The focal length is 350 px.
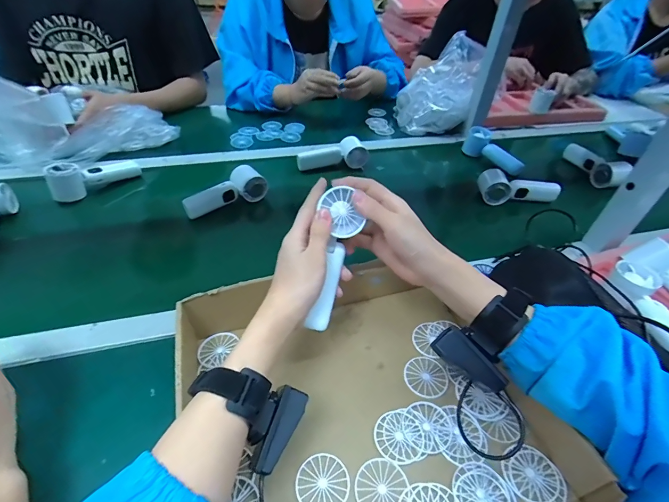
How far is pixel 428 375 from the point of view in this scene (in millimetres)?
410

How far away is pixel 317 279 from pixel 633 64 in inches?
56.44

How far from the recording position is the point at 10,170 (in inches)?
27.03

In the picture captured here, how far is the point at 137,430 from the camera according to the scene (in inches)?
14.50

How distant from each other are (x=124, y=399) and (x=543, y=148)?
3.844ft

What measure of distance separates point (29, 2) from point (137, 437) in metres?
1.003

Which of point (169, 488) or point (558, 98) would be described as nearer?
point (169, 488)

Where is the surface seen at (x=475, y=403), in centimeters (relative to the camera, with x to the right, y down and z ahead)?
(15.7, 16.9, 38.4)

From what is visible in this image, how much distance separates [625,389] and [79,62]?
1233mm

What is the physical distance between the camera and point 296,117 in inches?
44.83

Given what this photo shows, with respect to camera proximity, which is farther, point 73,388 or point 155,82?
point 155,82

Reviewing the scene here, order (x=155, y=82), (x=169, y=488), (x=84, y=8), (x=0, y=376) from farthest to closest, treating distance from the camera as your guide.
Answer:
(x=155, y=82) → (x=84, y=8) → (x=0, y=376) → (x=169, y=488)

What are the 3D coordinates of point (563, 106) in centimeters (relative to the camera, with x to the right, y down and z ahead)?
(68.2, -42.9, 103.0)

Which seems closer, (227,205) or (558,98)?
(227,205)

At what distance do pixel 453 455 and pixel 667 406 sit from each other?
7.09 inches

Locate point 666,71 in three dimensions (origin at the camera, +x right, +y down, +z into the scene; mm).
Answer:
(1201, -648, 1251)

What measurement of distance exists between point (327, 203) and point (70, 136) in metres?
0.670

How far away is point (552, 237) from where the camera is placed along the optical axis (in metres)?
0.615

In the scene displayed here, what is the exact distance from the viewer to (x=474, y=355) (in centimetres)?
33.1

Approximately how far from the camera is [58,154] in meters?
0.702

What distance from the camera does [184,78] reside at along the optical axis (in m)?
0.968

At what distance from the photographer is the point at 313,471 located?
1.106 ft

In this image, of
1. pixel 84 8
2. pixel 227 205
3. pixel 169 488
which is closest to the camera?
pixel 169 488
